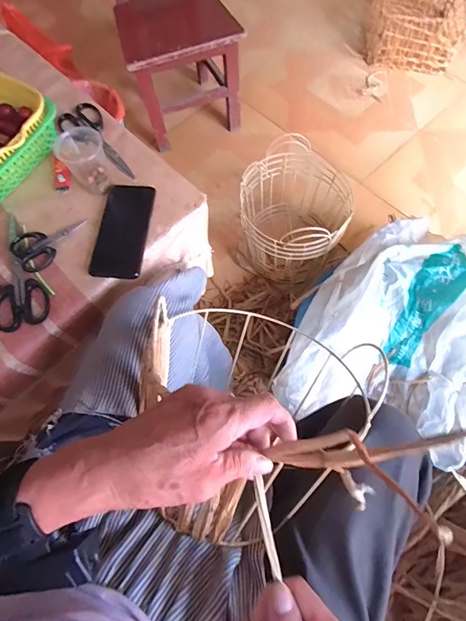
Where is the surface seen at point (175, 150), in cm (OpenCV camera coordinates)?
(-18.4, -51.5, 117.5)

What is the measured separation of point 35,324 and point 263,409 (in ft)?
1.253

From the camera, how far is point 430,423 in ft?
2.306

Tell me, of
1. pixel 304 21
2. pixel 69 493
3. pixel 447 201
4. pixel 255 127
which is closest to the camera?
pixel 69 493

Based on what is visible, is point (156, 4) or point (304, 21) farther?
point (304, 21)

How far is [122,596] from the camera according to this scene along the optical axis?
1.017ft

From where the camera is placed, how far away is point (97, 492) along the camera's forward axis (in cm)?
24.8

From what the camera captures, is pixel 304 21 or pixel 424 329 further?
pixel 304 21

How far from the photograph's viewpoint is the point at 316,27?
136.6 cm

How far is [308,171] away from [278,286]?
0.302m

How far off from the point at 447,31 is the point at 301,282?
3.105 ft

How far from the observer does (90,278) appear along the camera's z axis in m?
0.530

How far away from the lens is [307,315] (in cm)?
78.9

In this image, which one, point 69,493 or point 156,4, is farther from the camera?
point 156,4

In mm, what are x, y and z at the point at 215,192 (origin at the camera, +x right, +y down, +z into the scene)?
(-53, -352, 1091)

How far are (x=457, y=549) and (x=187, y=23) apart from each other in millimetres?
1369

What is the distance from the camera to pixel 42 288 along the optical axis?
0.530 meters

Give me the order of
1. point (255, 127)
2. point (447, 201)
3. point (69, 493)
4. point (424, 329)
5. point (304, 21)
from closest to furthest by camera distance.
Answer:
point (69, 493)
point (424, 329)
point (447, 201)
point (255, 127)
point (304, 21)

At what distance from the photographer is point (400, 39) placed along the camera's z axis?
3.822 feet

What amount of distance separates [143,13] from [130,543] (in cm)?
121.1

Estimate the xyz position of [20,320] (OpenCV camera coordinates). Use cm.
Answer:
(-29.7, 1.4, 51.0)

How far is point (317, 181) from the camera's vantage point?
3.068 feet

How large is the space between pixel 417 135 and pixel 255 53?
63.7 cm
